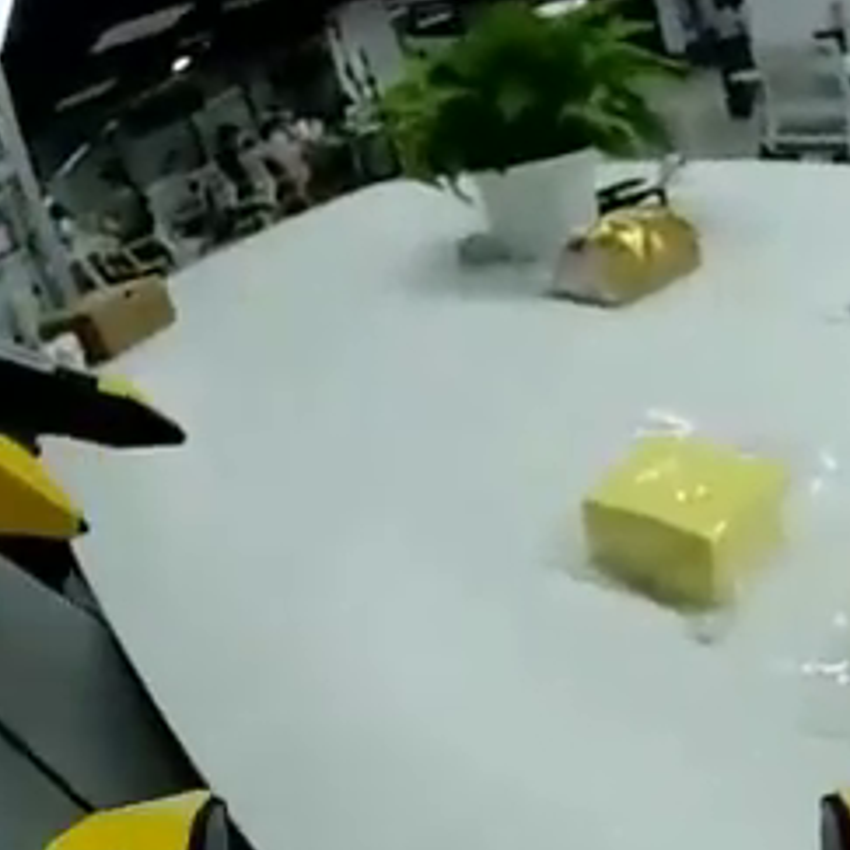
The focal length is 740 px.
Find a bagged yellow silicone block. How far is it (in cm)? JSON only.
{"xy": [683, 519], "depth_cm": 34.8}
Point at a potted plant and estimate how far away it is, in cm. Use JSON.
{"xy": [512, 110], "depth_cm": 72.5}
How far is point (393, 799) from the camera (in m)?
0.297
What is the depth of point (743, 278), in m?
0.706
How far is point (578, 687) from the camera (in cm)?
33.0
